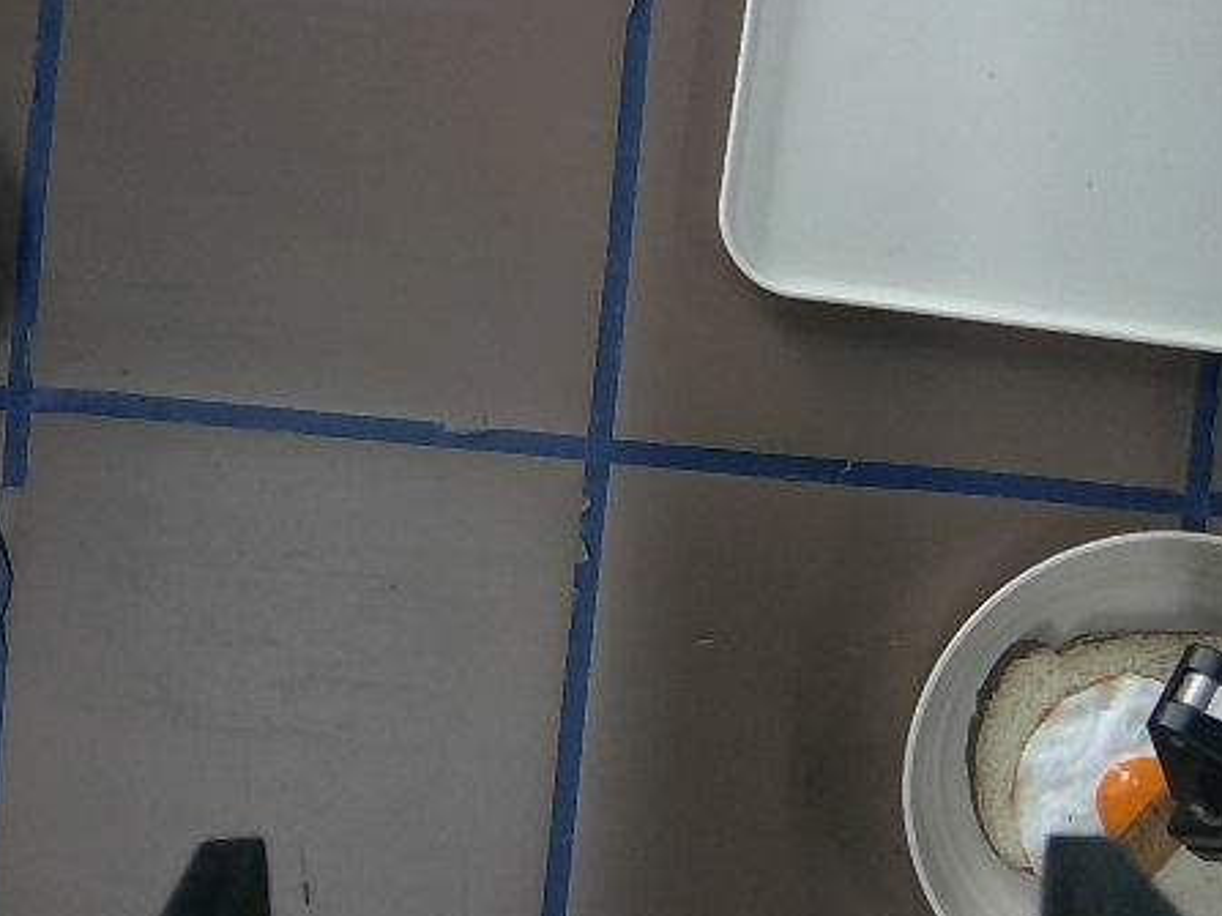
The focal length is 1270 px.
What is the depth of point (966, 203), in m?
0.507
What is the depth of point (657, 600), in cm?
51.6
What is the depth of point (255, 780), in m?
0.523
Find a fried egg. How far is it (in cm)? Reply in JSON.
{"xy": [1089, 777], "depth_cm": 48.6}
